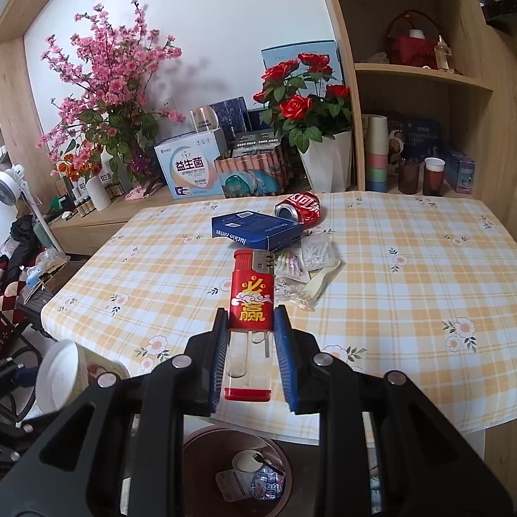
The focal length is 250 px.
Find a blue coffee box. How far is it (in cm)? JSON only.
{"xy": [255, 230], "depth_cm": 44.0}
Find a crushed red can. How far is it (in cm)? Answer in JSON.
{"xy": [302, 207], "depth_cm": 54.2}
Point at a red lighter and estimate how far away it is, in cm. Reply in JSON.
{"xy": [249, 361], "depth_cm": 11.0}
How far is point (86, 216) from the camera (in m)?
1.216
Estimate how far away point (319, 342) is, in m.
0.308
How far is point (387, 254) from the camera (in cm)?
40.8
